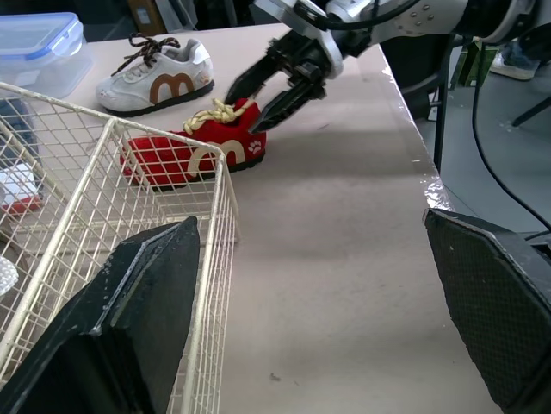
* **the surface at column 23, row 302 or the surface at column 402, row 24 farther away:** surface at column 402, row 24
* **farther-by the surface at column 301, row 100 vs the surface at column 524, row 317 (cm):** 26
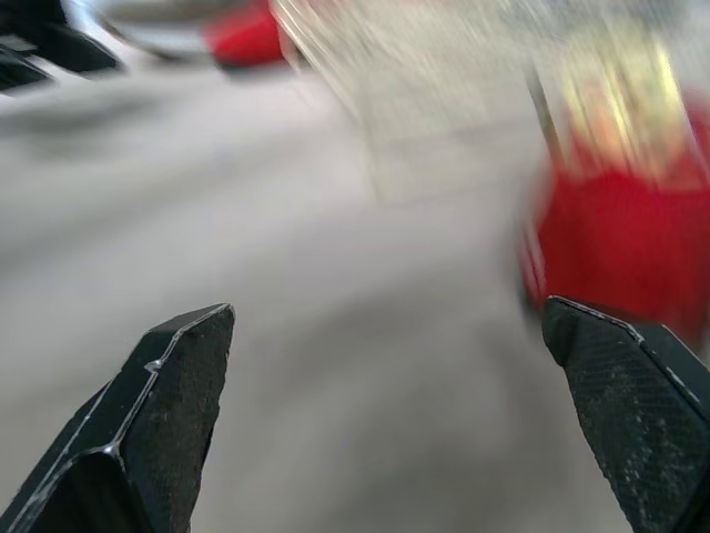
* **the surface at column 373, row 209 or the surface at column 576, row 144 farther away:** surface at column 373, row 209
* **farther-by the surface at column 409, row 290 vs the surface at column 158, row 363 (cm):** 9
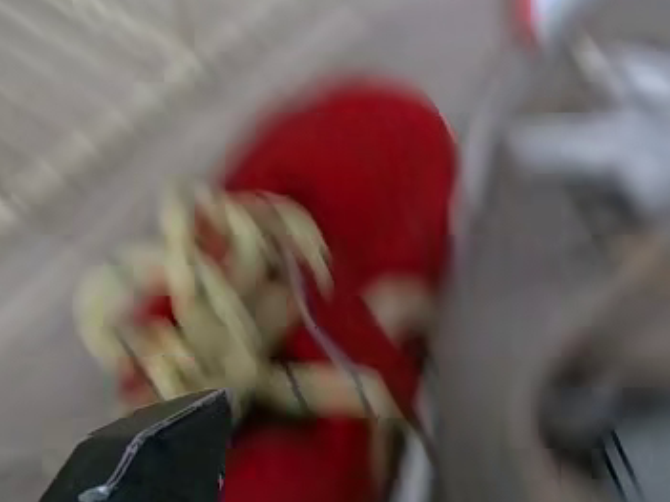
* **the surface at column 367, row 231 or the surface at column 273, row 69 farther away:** surface at column 273, row 69
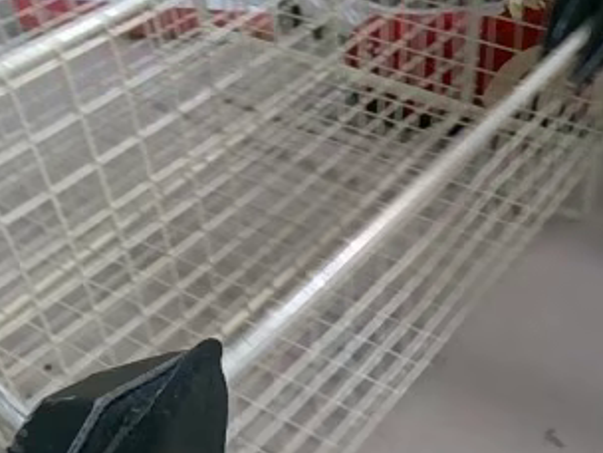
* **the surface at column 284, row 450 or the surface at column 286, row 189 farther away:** surface at column 286, row 189
